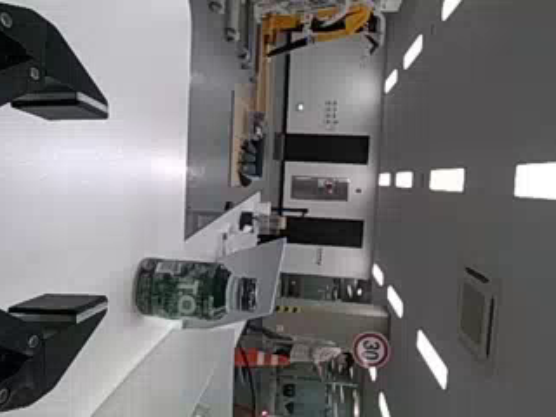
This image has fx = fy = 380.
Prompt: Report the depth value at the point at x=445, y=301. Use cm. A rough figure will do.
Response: 455 centimetres

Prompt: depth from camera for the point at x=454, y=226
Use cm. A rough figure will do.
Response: 447 centimetres

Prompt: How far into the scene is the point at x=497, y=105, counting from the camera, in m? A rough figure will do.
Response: 3.63 metres

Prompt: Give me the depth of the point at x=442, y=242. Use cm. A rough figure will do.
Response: 479 centimetres

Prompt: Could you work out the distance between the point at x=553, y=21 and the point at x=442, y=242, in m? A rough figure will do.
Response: 2.65 metres

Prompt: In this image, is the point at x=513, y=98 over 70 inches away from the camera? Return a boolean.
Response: True

